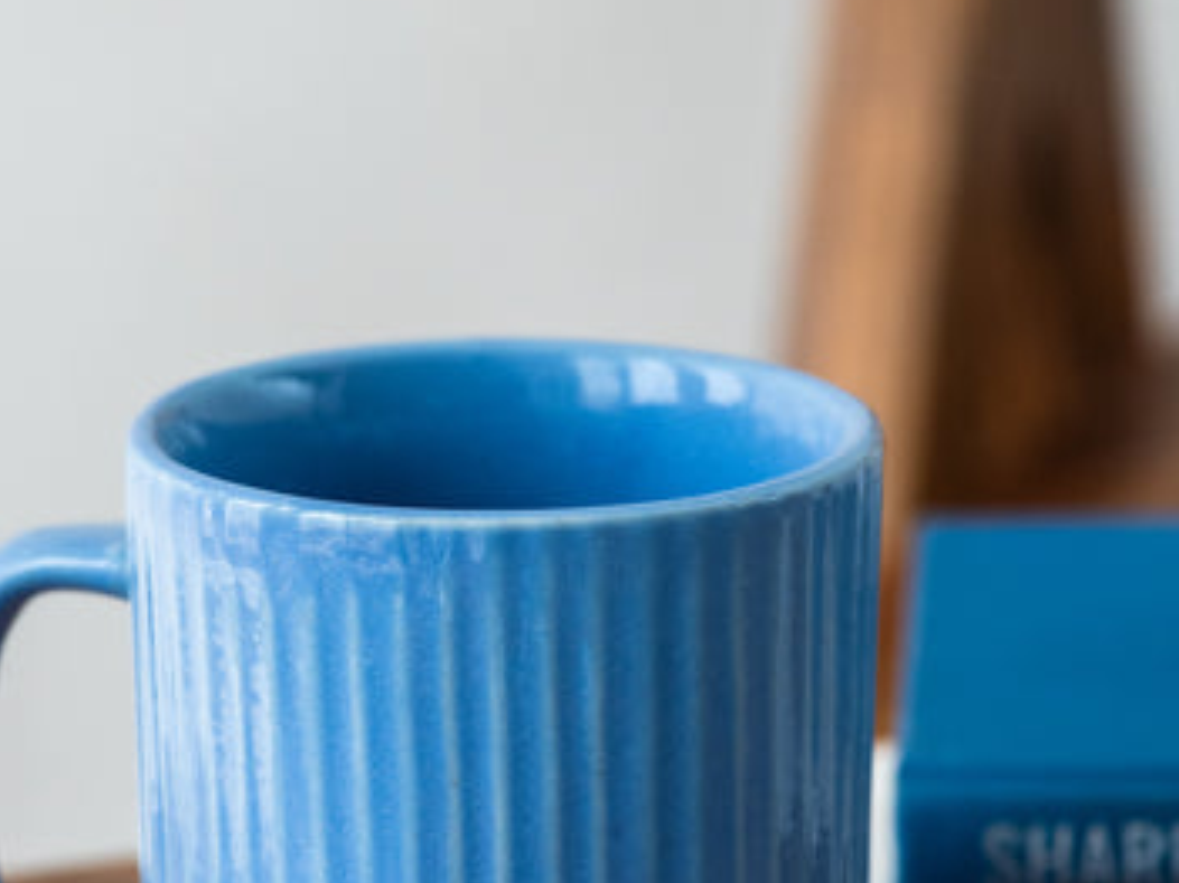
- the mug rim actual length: 8.4 centimeters.
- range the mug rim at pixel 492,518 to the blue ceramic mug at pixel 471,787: 2.9 centimeters.
